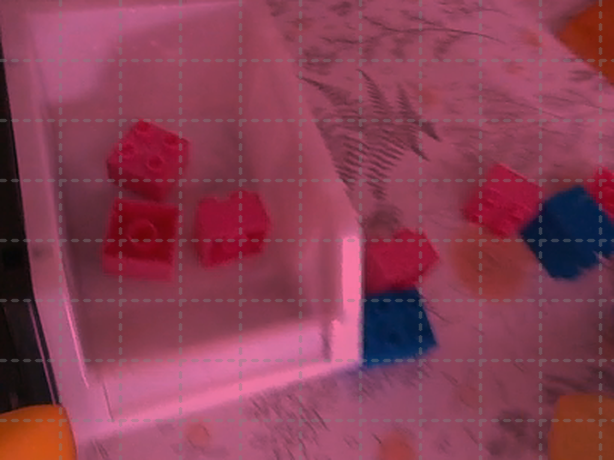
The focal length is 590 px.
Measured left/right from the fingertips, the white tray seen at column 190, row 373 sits 4 cm to the left.
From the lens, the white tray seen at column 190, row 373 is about 23 cm away.
